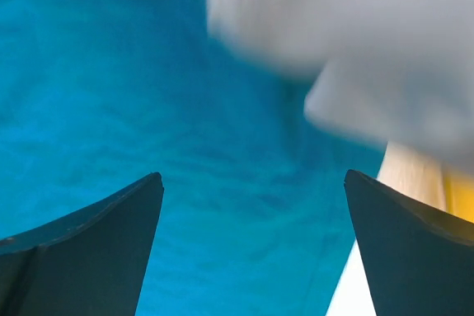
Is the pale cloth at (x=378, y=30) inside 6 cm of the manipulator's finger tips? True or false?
false
